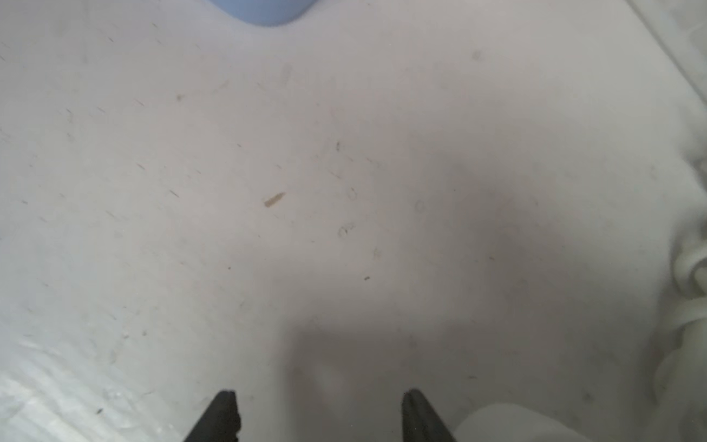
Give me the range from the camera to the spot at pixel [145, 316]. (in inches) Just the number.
4.7
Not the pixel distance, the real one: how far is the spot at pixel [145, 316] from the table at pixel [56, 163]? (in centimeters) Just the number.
6.0
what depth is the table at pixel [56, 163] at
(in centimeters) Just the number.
11.7
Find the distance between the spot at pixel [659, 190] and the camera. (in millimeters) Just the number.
172
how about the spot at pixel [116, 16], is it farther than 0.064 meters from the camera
yes
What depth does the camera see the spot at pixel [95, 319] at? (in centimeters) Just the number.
11.5
